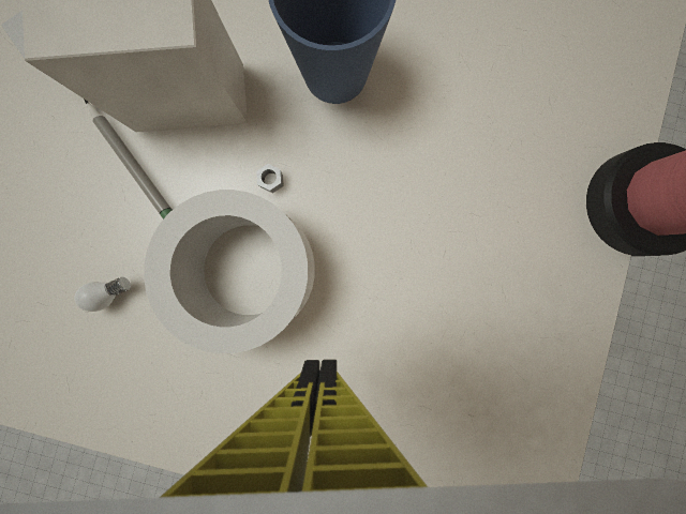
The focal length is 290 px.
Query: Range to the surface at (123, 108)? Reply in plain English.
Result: Looks like 8.4 inches.
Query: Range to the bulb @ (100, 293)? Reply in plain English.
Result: Looks like 8.9 inches.
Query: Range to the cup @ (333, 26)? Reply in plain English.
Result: Looks like 9.2 inches.
